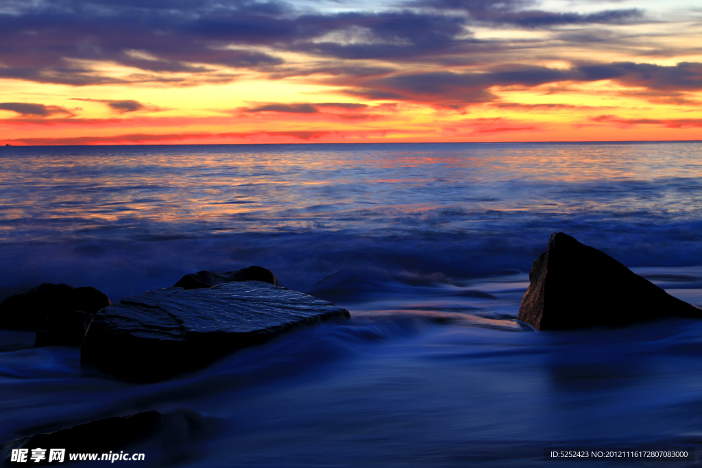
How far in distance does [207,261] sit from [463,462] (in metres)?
7.69

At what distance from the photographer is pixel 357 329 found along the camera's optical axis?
3980 millimetres

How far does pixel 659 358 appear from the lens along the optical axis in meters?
3.38

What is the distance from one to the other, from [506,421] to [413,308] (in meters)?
3.26

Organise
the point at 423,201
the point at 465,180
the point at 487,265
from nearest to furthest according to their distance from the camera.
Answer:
the point at 487,265 < the point at 423,201 < the point at 465,180

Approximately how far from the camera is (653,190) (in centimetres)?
1788

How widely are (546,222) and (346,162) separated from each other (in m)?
30.2

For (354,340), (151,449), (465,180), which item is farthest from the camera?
(465,180)

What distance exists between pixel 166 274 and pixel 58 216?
5999 mm

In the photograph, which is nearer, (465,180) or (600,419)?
(600,419)

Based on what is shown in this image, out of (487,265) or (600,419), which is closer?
(600,419)

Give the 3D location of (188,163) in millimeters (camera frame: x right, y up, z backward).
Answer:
(-13005, 5640, -42812)

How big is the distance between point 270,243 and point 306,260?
48.5 inches

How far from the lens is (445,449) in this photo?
217 cm

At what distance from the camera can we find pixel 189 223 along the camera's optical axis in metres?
12.2

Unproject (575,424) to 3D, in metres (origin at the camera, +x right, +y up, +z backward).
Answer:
(0.98, -0.83, -2.34)

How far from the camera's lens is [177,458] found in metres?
2.16

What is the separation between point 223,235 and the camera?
1102 cm

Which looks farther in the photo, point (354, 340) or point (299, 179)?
point (299, 179)

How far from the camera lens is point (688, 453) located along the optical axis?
6.41ft

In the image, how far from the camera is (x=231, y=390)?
3.00 metres

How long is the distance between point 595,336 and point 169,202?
14003 mm

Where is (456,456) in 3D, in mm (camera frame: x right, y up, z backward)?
(413, -874, -2104)
